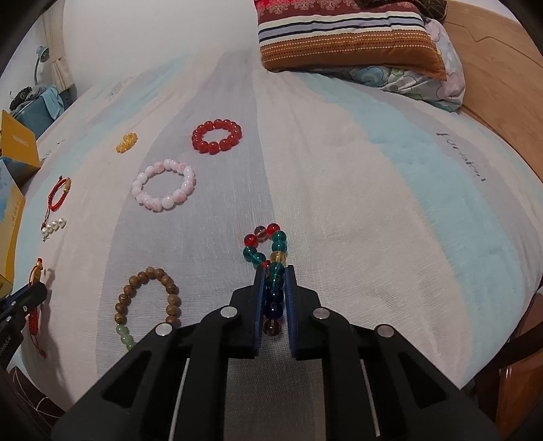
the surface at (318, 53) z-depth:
51.8 cm.
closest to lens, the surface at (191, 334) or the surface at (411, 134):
The surface at (191, 334).
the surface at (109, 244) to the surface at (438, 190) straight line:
34.6 cm.
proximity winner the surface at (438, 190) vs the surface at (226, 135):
The surface at (438, 190).
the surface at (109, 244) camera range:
14.2 cm.
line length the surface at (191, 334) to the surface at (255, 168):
17.0 cm.
